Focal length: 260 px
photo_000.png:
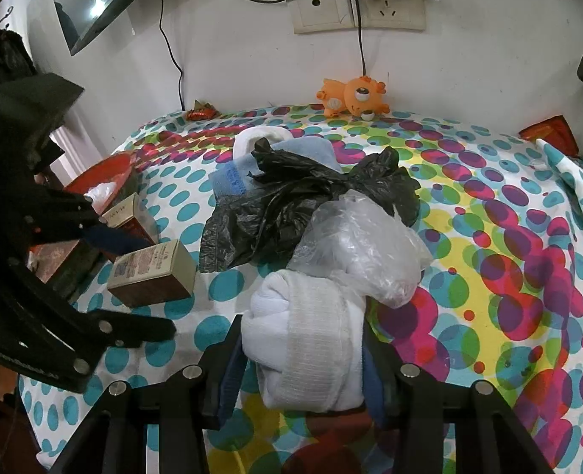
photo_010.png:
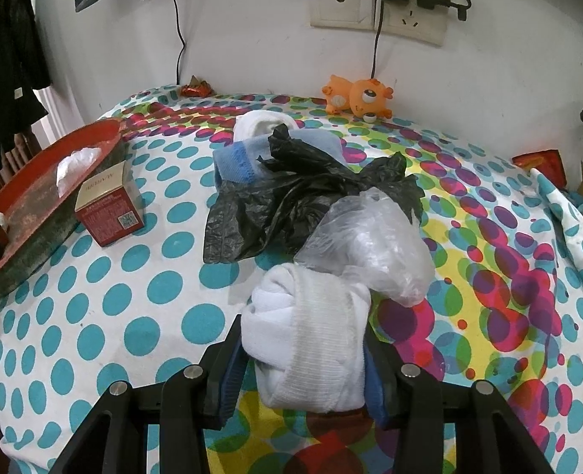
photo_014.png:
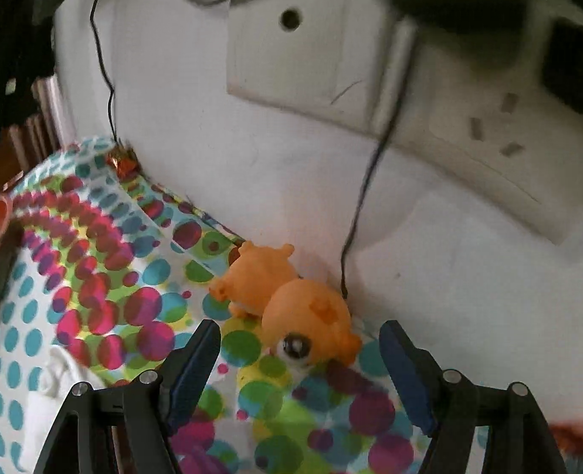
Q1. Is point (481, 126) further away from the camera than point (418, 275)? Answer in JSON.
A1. {"value": false}

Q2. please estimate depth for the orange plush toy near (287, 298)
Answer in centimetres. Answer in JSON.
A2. {"value_cm": 11.7}

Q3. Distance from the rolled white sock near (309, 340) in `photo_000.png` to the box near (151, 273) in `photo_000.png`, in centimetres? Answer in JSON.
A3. {"value_cm": 11.2}

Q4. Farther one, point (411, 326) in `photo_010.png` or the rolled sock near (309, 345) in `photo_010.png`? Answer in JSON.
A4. {"value": "point (411, 326) in `photo_010.png`"}

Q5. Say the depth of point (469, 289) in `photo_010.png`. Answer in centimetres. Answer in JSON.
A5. {"value_cm": 13.2}

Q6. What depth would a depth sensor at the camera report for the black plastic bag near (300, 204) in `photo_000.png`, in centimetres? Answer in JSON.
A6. {"value_cm": 13.3}

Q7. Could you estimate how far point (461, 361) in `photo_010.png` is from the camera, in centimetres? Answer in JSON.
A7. {"value_cm": 10.3}

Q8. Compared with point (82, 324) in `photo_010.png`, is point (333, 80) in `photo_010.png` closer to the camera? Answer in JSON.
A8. {"value": false}

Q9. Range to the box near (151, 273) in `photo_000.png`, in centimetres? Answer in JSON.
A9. {"value_cm": 14.4}

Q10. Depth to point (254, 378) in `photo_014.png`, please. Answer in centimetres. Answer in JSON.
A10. {"value_cm": 13.2}

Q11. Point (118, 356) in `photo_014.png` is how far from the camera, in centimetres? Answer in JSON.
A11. {"value_cm": 12.8}

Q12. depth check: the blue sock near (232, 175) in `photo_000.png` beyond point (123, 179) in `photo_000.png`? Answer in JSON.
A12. {"value": false}

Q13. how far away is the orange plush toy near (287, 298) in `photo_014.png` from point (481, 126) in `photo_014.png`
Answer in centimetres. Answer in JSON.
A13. {"value_cm": 10.5}

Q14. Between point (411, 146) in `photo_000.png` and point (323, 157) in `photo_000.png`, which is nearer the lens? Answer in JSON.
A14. {"value": "point (323, 157) in `photo_000.png`"}

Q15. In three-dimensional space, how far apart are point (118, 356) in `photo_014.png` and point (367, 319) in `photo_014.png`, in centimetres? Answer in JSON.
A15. {"value_cm": 16.7}

